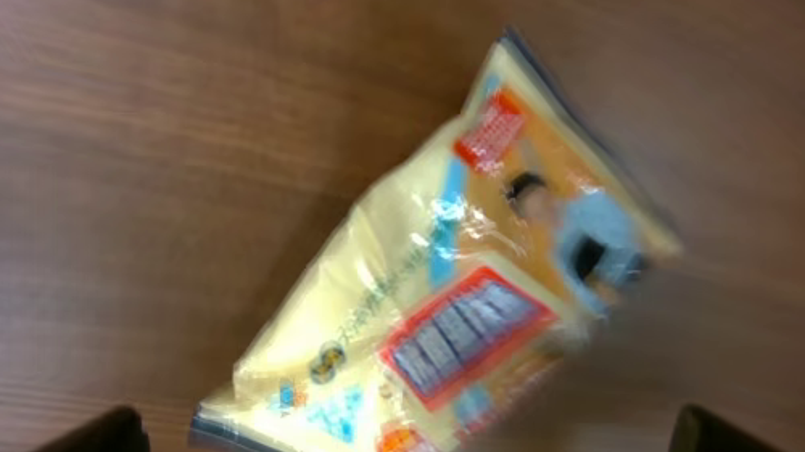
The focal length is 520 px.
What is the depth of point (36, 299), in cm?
21.3
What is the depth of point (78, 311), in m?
0.22
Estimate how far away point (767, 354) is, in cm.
34.3
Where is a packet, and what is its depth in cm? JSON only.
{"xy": [485, 254], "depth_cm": 20.0}
